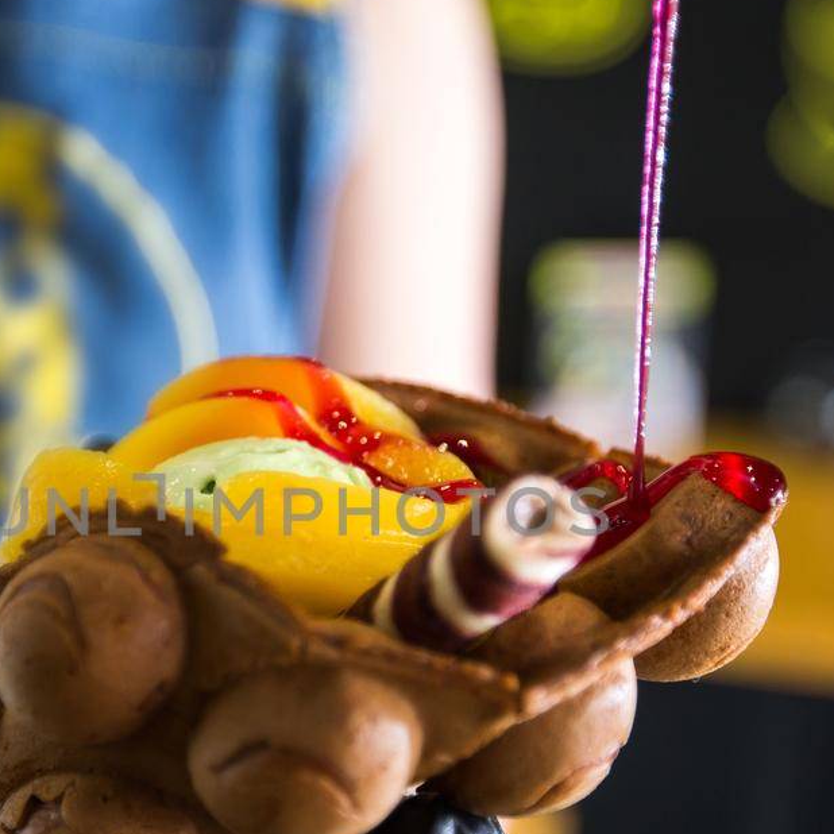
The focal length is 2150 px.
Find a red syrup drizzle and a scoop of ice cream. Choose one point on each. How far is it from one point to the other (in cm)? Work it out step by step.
Red syrup drizzle: at (656, 177), depth ≈ 31.7 cm
Scoop of ice cream: at (246, 462), depth ≈ 33.0 cm
Difference in the image plane ≈ 7.4 cm
Depth difference = 33.0 − 31.7 = 1.3 cm
Distance = √(difference in the image plane² + depth difference²) = √(7.4² + 1.3²) = 7.5 cm
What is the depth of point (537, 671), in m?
0.309
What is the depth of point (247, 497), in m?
0.323
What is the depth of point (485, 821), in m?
0.326
